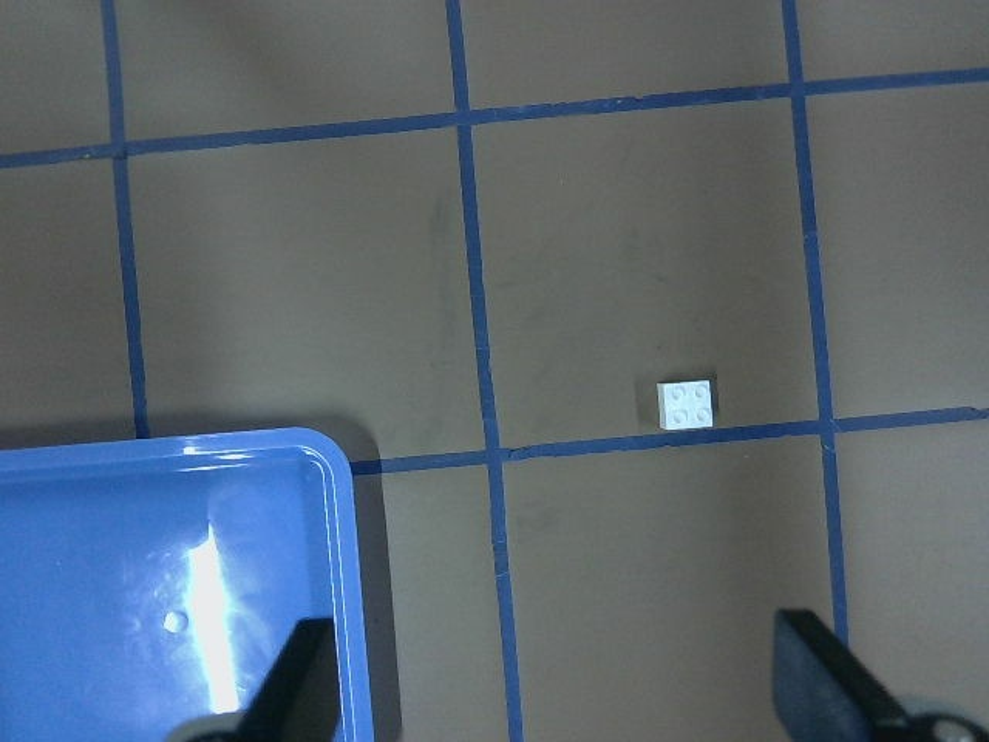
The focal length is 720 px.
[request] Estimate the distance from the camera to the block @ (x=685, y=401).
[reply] 0.494 m or so.
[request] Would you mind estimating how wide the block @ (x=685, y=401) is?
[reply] 0.035 m or so.
